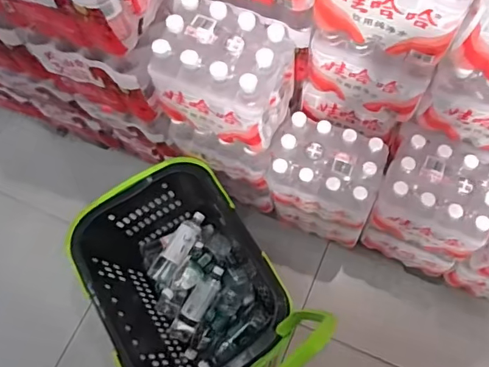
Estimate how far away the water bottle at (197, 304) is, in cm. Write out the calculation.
Edges: (221, 267), (176, 337)
Actual size ≈ 23.6 cm
Apparent size = √((221 − 176)² + (337 − 267)²) = 83 px
Focal length ≈ 480 px
Distance = focal length × actual size ÷ apparent size = 480 × 23.6 ÷ 83 = 136.5 cm
